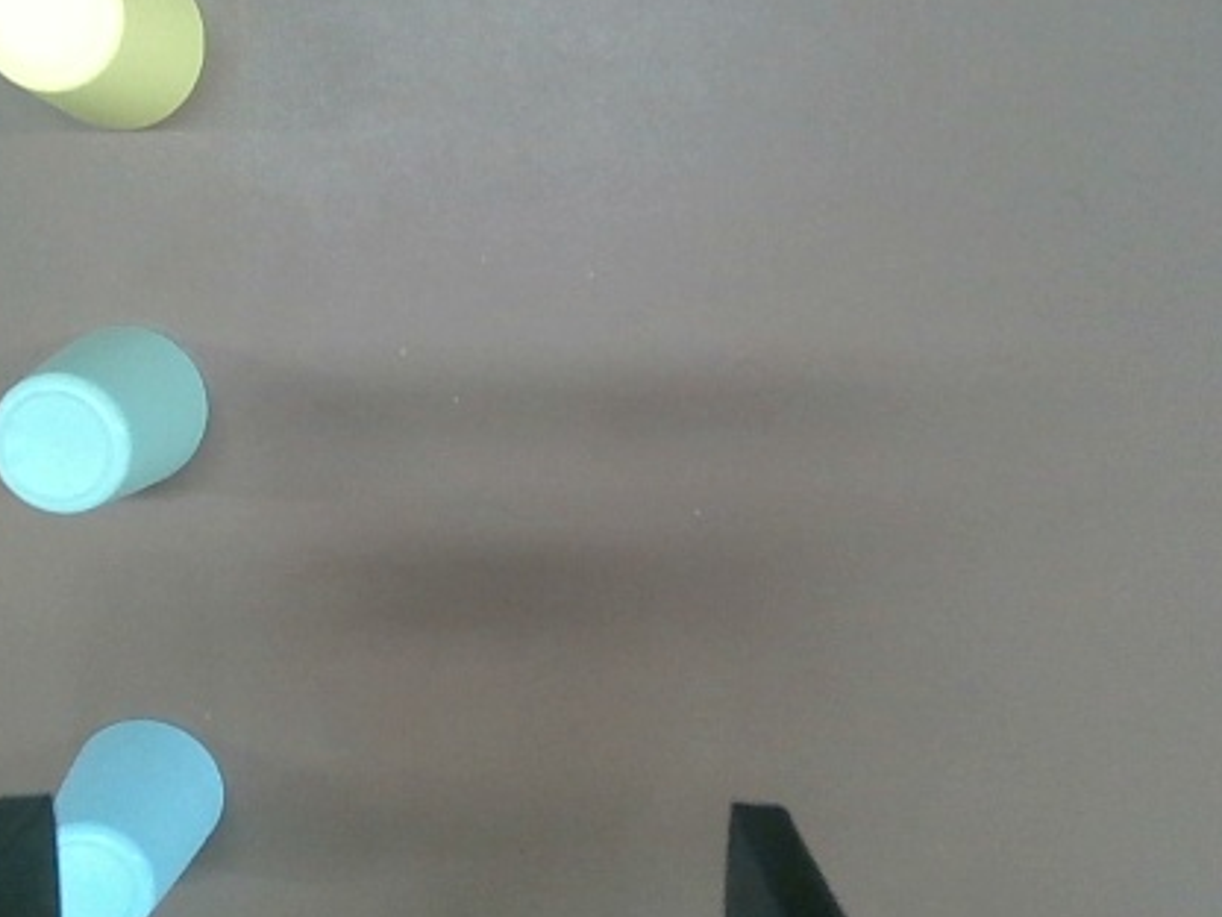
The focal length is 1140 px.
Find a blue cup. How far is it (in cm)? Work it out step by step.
Pixel: (110, 412)
Endpoints: (56, 352), (138, 488)
Span in pixels = √((138 − 56)² + (488 − 352)²) = 159 px
Actual span ≈ 6.3 cm
Distance = focal length × actual span / span in pixels = 1140 × 6.3 / 159 = 45.2 cm
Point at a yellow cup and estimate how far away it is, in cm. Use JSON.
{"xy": [83, 22], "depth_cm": 40.3}
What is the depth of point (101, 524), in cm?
53.3
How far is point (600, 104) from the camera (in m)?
0.492
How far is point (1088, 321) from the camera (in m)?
0.507
